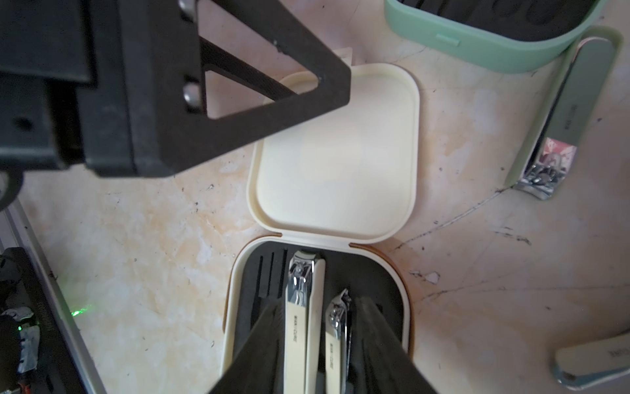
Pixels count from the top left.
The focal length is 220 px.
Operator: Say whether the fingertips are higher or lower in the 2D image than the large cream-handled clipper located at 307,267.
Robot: lower
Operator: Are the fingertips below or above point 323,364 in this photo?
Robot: above
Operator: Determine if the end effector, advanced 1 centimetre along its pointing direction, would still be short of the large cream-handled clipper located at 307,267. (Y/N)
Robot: Y
